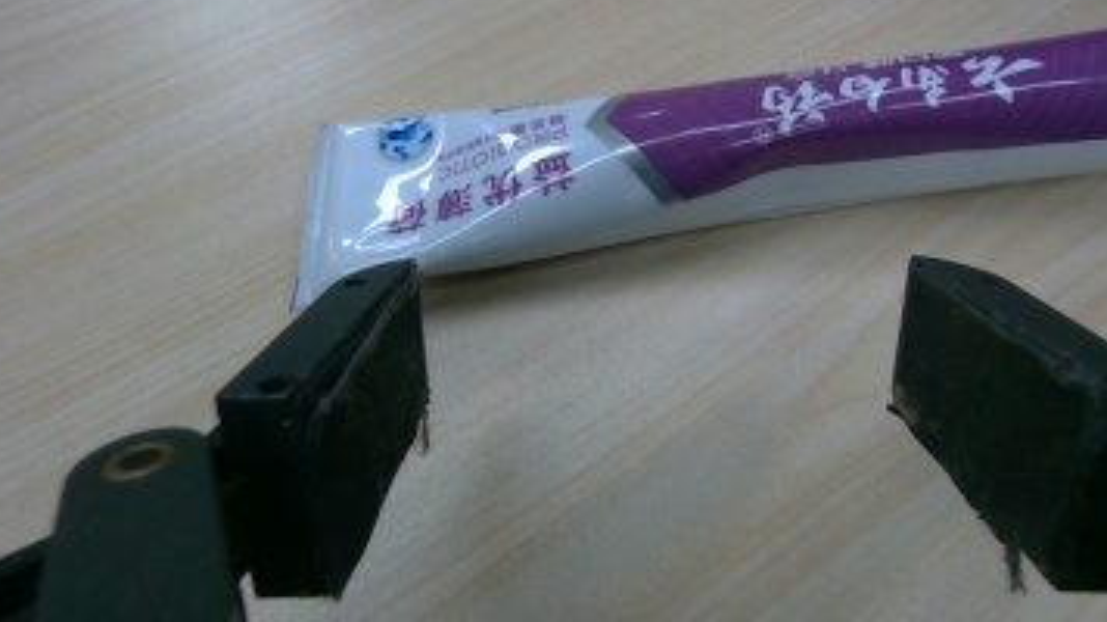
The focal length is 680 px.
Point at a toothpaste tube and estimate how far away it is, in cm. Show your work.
Location: (483, 188)
Endpoints: (766, 77), (789, 212)
Size in the image = sqrt((789 - 766)^2 + (212 - 77)^2) = 137 px
Physical size ≈ 2.9 cm
Distance from the camera = focal length * physical size / size in the image = 680 * 2.9 / 137 = 14.4 cm
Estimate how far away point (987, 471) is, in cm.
7.7
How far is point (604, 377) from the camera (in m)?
0.13
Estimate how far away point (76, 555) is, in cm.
5.2
